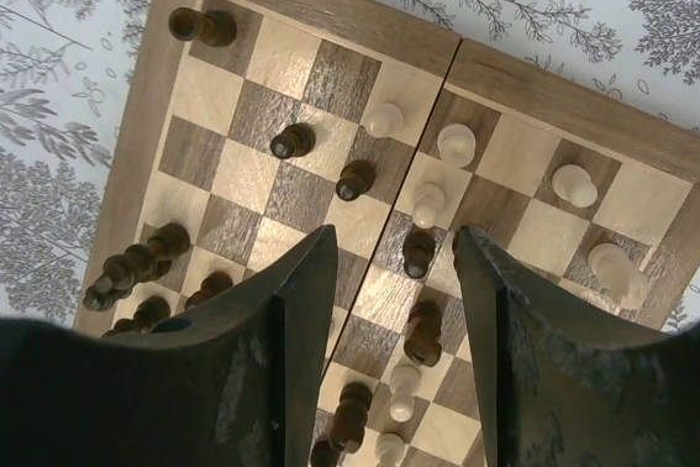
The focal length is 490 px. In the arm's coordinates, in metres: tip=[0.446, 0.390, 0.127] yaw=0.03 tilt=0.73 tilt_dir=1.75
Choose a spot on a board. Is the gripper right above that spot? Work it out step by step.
Board: at (319, 53)
Spot straight below the gripper: (418, 191)
Error right in the picture ≈ -0.045 m
Error up in the picture ≈ 0.063 m
Picture right, in the arm's axes = (cos(yaw), sin(yaw)) = (cos(0.03), sin(0.03)) = (1.000, 0.030)
Picture up, in the arm's axes = (-sin(yaw), cos(yaw)) = (-0.030, 1.000)
Move = error right × picture right + error up × picture up = -0.045 × (1.000, 0.030) + 0.063 × (-0.030, 1.000) = (-0.047, 0.062) m
New position = tip + move = (0.446, 0.390) + (-0.047, 0.062) = (0.399, 0.452) m
Length of the move = √((-0.047)² + 0.062²) = 0.078 m
Lined up (within 0.02 m)? 0.078 ≥ 0.02, so no
